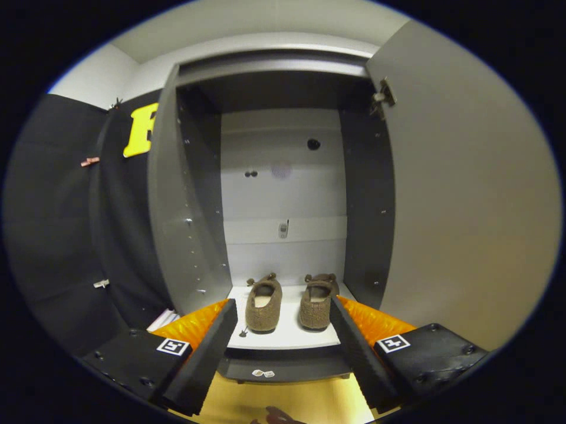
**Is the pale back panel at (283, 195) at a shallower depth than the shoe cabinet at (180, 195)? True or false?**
false

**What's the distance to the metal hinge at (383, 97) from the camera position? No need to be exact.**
23 cm

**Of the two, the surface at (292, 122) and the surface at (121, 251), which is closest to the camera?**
the surface at (292, 122)

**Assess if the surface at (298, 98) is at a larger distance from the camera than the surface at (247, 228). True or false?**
false

